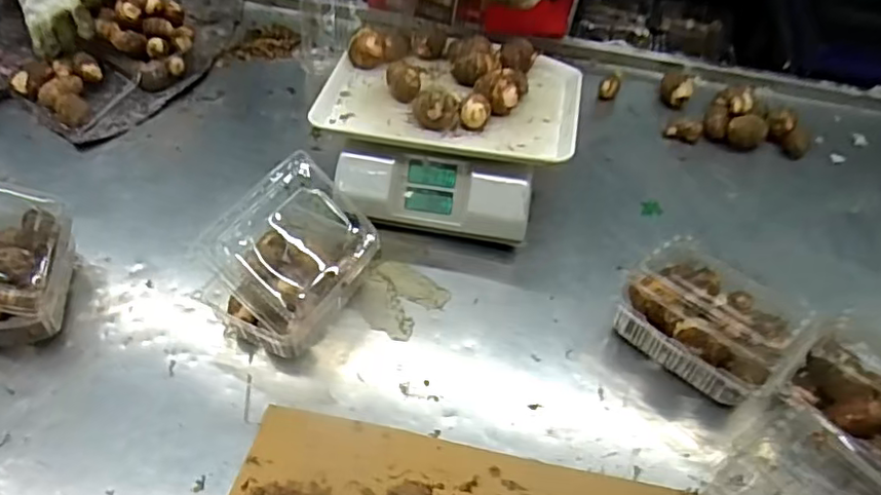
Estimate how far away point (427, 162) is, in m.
0.698
